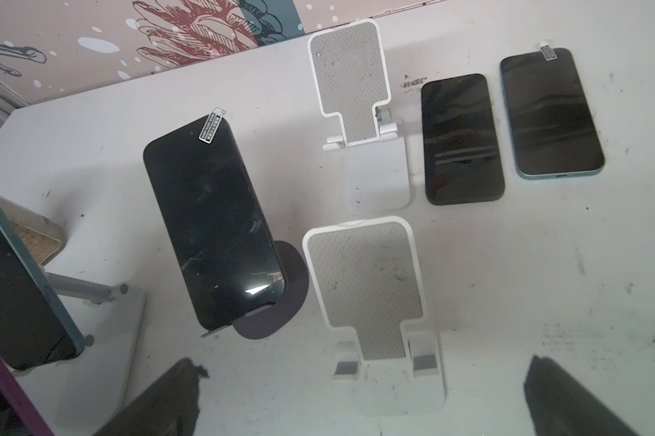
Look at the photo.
A gripper heading camera-right to come level with the black phone at (462, 159) halts here. Which error is this, stopped short or overshot? Format: JSON
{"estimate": "stopped short"}

From the camera's view, which of right or left makes the statement 'the blue-edged phone at (19, 294) lies to the ___ of the black phone at (462, 159)' true? Format: JSON
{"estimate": "left"}

If this photo were printed mirror-reversed across a two-page spread, which page would the blue-edged phone at (19, 294) be on, right or left? Format: JSON
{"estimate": "right"}

